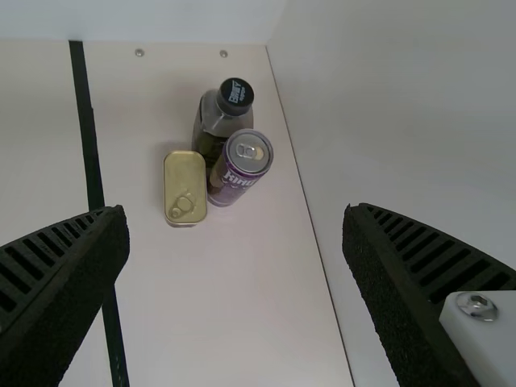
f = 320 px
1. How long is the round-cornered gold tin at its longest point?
around 102mm
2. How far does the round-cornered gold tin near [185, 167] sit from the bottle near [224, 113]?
around 108mm
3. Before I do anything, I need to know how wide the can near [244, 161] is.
around 50mm
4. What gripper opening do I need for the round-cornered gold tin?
around 54mm
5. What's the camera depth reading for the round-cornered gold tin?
around 428mm
